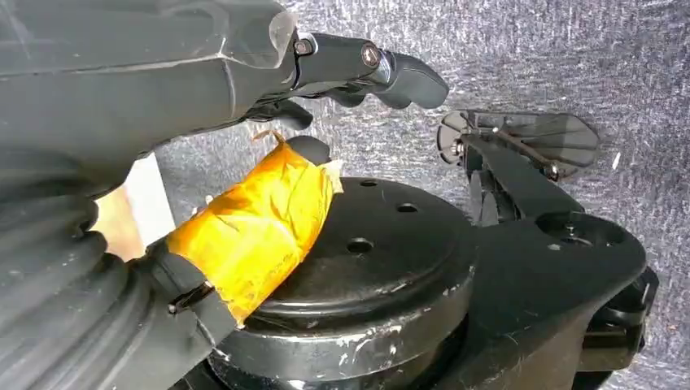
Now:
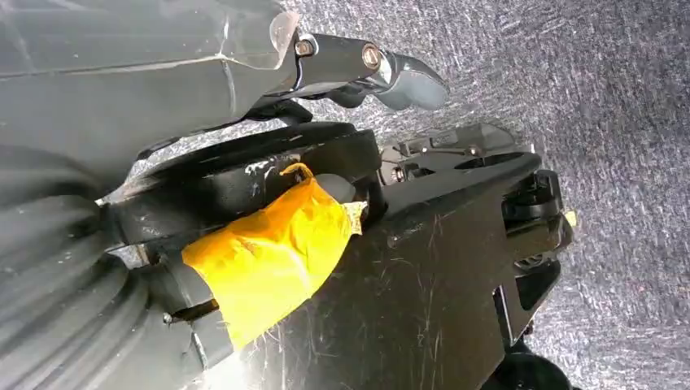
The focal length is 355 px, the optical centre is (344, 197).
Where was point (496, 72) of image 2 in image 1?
[612, 59]
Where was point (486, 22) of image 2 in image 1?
out of view
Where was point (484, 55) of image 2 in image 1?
[606, 34]
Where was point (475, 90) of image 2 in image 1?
[577, 74]
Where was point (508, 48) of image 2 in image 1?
[641, 33]
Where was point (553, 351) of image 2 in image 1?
hidden
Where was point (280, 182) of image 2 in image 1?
moved
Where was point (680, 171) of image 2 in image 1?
out of view
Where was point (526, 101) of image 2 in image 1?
[634, 104]
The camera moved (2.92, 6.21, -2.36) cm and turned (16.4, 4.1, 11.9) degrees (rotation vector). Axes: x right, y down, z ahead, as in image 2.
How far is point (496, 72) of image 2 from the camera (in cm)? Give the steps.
In image 1: (612, 59)
Lens distortion: small
Without the rotation = (612, 59) rotated by (-16.4, -4.1, -11.9) degrees = (535, 127)
Parallax in y = 127 − 72 = 55 px
Pixels from centre = 127 − 197 = -70 px
Depth = (focal length × move down − pixels from centre × move ahead) ÷ parallax = (355 × 6.21 − (-70) × (-2.36)) ÷ 55 = (2204.55 − 165.2) ÷ 55 = 2039.35 ÷ 55 = 37.1 cm
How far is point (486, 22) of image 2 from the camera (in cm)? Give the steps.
In image 1: out of view, so can't triangulate
Depth by eye ≈ 36.9 cm
